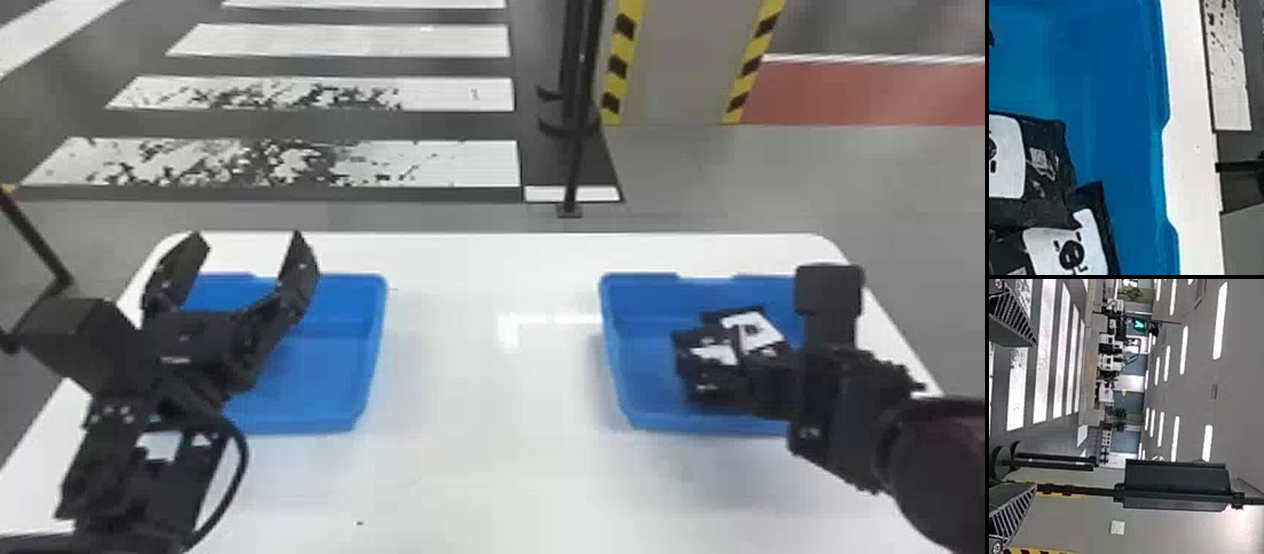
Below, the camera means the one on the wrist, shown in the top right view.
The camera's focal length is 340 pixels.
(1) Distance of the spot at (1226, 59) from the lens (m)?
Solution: Roughly 1.999 m.
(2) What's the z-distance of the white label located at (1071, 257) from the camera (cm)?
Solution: Roughly 24.0 cm.
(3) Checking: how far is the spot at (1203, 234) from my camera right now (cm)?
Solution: Roughly 41.1 cm.
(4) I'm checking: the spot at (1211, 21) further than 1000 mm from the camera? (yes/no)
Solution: Yes.
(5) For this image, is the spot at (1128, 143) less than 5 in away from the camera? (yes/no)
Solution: No.
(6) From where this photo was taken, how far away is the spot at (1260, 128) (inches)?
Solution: Roughly 86.0 in.
